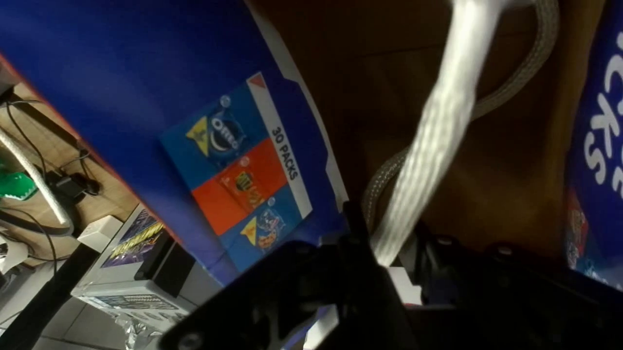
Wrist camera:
**Is it the case that the spot at (125, 248) is closer to the camera than the spot at (200, 56)?**
no

**Please report the distance between the lens and the spot at (361, 99).**
around 0.350 metres

**Figure out whether the spot at (404, 238) or the spot at (72, 34) is nearer the camera.**
the spot at (72, 34)

**Say whether the spot at (210, 88) is located less than 0.087 metres from the camera that shot this.**
no

**What is the depth value of the spot at (274, 240)?**
around 0.184 metres

**Q: distance between the spot at (210, 88) and the spot at (125, 248)?**
around 0.391 metres

**Compute the norm of the vector from the spot at (361, 99) to the spot at (404, 238).**
around 0.225 metres

**From the spot at (200, 56), how far is the spot at (72, 34)?**
around 0.040 metres

